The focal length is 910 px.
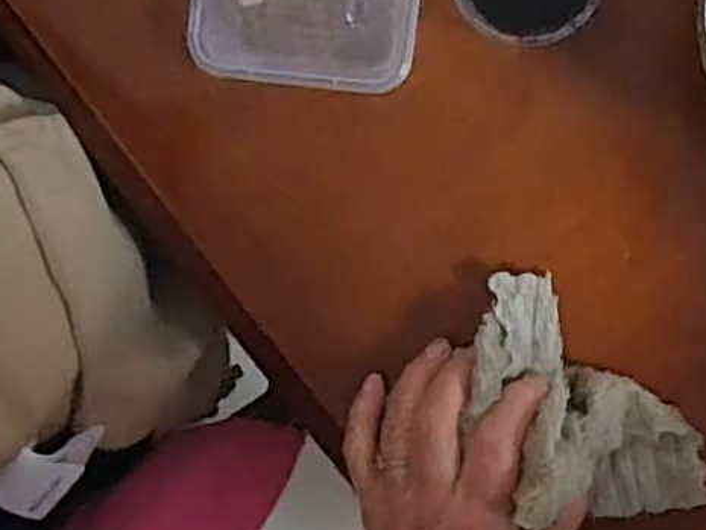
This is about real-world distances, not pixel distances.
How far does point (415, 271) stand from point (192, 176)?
12.1 cm

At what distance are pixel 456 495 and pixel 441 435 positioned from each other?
27 mm

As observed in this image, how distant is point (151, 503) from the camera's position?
552mm

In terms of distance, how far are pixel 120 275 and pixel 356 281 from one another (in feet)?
0.417

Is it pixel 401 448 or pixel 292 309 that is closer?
pixel 401 448

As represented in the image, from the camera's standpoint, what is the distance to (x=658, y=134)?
433mm

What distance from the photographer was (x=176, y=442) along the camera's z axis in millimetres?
588

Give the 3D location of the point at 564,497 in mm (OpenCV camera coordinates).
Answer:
(89, 97, 383)

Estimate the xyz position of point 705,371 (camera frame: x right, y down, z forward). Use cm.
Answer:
(17.7, 5.4, 44.6)

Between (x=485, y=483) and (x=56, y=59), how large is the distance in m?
0.299

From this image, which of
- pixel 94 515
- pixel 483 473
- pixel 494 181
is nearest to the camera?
pixel 483 473

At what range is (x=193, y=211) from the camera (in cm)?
47.0

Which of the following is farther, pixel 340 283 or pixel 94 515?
pixel 94 515

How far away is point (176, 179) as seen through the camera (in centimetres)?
47.0

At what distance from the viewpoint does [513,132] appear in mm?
442

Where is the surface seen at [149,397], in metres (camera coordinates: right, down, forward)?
(-0.110, 0.072, 0.532)

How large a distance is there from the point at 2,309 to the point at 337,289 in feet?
0.490

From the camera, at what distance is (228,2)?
0.429m

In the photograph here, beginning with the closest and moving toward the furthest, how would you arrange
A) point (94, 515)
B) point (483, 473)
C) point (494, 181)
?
point (483, 473) < point (494, 181) < point (94, 515)

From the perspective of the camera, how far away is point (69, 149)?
1.574ft

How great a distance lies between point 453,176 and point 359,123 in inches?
2.11

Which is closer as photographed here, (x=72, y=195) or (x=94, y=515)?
(x=72, y=195)

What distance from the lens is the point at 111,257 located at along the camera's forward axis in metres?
0.493
